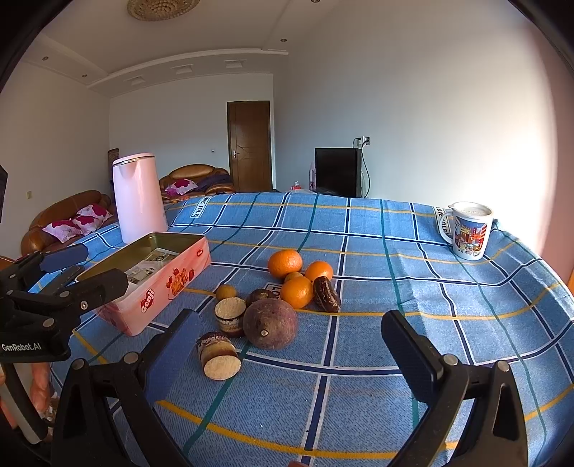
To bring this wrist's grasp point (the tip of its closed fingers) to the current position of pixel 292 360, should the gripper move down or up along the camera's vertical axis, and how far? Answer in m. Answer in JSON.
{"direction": "down", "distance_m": 0.065}

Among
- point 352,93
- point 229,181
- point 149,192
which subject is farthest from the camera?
point 229,181

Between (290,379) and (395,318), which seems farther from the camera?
(290,379)

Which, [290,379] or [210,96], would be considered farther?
[210,96]

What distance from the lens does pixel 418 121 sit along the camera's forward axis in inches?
41.35

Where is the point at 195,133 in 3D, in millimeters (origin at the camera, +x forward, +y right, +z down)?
(3644, -1858, -2235)

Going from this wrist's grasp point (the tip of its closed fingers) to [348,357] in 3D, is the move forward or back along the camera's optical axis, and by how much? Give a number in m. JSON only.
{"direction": "forward", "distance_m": 0.051}

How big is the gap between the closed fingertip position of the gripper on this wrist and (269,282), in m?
0.175

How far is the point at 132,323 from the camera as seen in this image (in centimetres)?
19.2

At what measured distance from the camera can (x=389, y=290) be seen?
0.863 feet

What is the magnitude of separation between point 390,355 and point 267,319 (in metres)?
0.119

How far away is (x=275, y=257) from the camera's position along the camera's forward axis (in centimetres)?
29.3

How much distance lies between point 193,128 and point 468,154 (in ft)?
14.398

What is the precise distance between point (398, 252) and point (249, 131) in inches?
176.65

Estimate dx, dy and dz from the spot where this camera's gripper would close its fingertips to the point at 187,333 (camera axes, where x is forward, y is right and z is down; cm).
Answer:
(-4.0, -4.9, 0.3)

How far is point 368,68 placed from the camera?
1.272 m

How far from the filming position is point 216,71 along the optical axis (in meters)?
3.099

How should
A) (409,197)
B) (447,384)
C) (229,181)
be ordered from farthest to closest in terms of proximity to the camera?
(229,181) > (409,197) > (447,384)

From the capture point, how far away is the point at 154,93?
2968 millimetres

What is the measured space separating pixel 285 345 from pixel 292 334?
0.012m

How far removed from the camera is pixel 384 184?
1.528 m

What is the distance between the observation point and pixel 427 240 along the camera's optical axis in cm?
40.3

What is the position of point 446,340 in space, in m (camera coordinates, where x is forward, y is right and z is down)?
(0.176, 0.168, 0.099)

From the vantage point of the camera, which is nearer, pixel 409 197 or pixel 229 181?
pixel 409 197

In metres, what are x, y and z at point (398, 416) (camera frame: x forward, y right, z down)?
(0.116, 0.083, 0.129)

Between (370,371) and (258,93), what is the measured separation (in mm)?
4900

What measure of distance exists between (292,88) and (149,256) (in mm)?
3553
